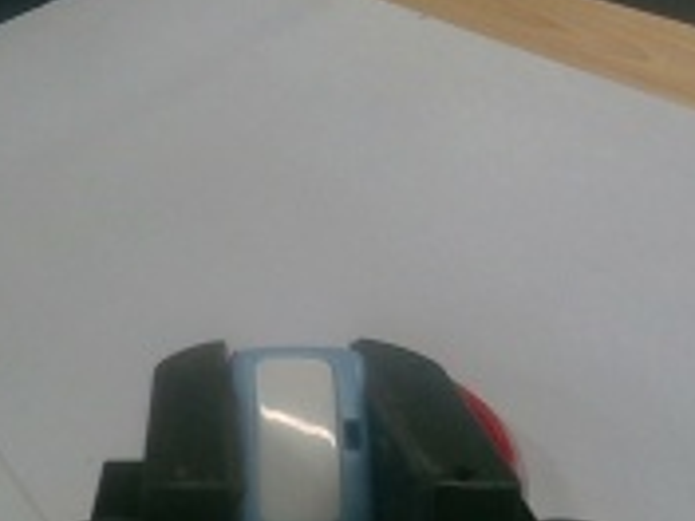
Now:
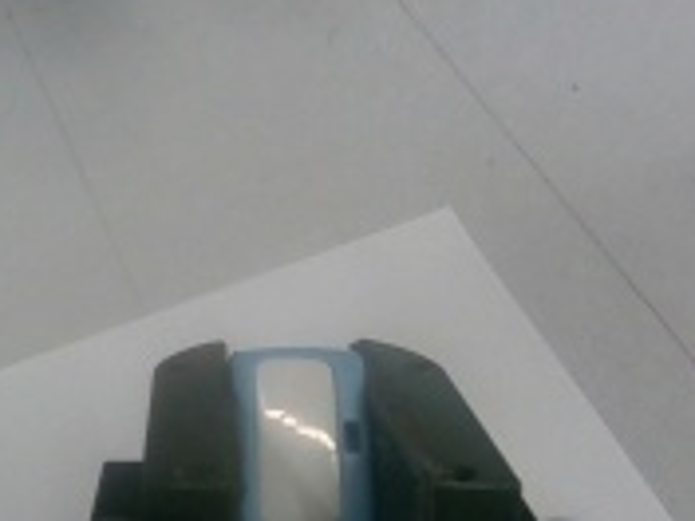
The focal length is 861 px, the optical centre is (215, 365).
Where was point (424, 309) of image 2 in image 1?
out of view
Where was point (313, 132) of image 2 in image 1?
out of view
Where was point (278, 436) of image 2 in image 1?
moved
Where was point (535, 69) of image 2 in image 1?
[65, 448]
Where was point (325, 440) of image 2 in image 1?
moved
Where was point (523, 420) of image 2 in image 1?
out of view
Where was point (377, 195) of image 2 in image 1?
out of view
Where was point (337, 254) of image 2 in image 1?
out of view
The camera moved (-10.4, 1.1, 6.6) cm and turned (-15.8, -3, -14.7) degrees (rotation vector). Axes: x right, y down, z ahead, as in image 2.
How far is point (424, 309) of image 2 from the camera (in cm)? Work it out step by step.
In image 1: out of view, so can't triangulate
Depth ≈ 17.0 cm
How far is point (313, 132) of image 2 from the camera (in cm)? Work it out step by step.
In image 1: out of view, so can't triangulate
Depth ≈ 19.5 cm
